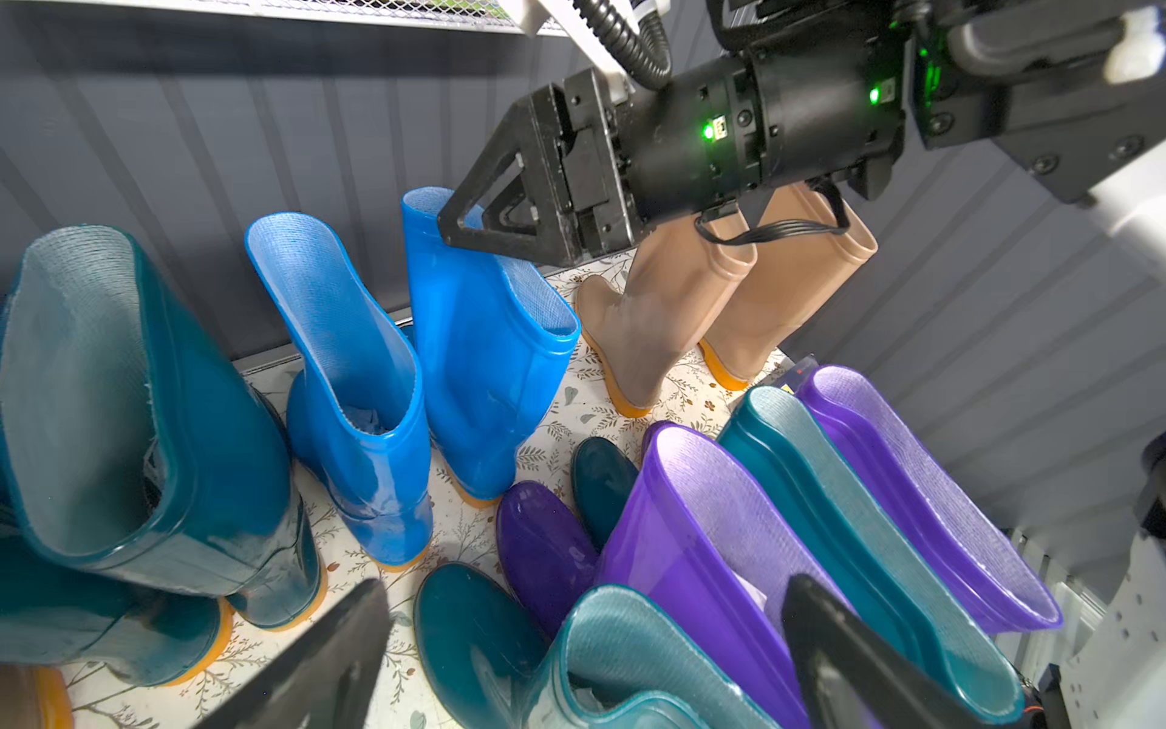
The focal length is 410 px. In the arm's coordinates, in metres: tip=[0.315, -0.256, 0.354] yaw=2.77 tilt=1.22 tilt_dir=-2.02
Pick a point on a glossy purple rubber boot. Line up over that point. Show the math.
Glossy purple rubber boot: at (969, 553)
Where the gripper would land: (504, 705)
Offset right in the image ≈ 0.226 m
Offset up in the image ≈ 0.050 m
Image right, in the arm's axes = (cos(yaw), sin(yaw)) = (cos(2.77), sin(2.77)) = (-0.932, 0.363)
Image up, in the arm's axes = (-sin(yaw), cos(yaw)) = (-0.363, -0.932)
Move = offset right · image right + offset up · image up = 0.226 · (-0.932, 0.363) + 0.050 · (-0.363, -0.932) = (-0.229, 0.035) m
Goal = tip + move = (0.315, -0.256) + (-0.229, 0.035) = (0.086, -0.221) m
Length of the move = √((-0.229)² + 0.035²) = 0.232 m
Lined up before the move (within 0.02 m)? 0.232 ≥ 0.02, so no
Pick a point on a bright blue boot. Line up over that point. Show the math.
Bright blue boot: at (495, 327)
Where the gripper would land: (504, 705)
Offset right in the image ≈ -0.039 m
Offset up in the image ≈ 0.164 m
Image right, in the arm's axes = (cos(yaw), sin(yaw)) = (cos(2.77), sin(2.77)) = (-0.932, 0.363)
Image up, in the arm's axes = (-sin(yaw), cos(yaw)) = (-0.363, -0.932)
Move = offset right · image right + offset up · image up = -0.039 · (-0.932, 0.363) + 0.164 · (-0.363, -0.932) = (-0.023, -0.167) m
Goal = tip + move = (0.315, -0.256) + (-0.023, -0.167) = (0.292, -0.423) m
Length of the move = √((-0.023)² + (-0.167)²) = 0.169 m
Lined up before the move (within 0.02 m)? 0.169 ≥ 0.02, so no
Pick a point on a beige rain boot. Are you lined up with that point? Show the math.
Beige rain boot: at (641, 327)
Where the gripper would land: (504, 705)
Offset right in the image ≈ 0.115 m
Offset up in the image ≈ 0.326 m
Image right, in the arm's axes = (cos(yaw), sin(yaw)) = (cos(2.77), sin(2.77)) = (-0.932, 0.363)
Image up, in the arm's axes = (-sin(yaw), cos(yaw)) = (-0.363, -0.932)
Move = offset right · image right + offset up · image up = 0.115 · (-0.932, 0.363) + 0.326 · (-0.363, -0.932) = (-0.226, -0.262) m
Goal = tip + move = (0.315, -0.256) + (-0.226, -0.262) = (0.089, -0.518) m
Length of the move = √((-0.226)² + (-0.262)²) = 0.346 m
Lined up (within 0.02 m)? 0.346 ≥ 0.02, so no
